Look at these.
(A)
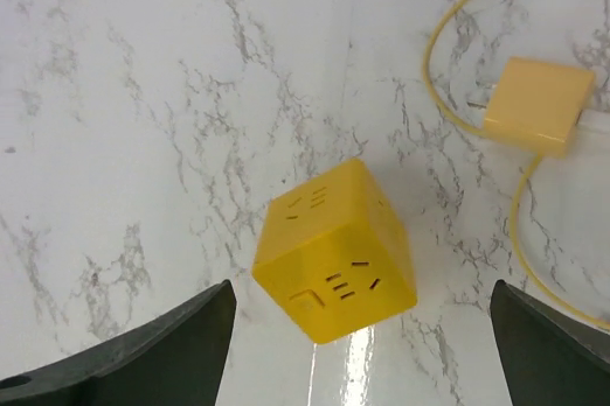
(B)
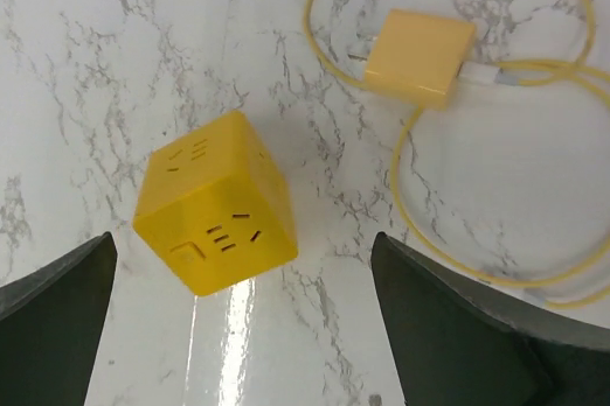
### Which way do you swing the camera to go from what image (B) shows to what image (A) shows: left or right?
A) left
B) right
A

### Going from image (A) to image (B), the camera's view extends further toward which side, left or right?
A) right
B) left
A

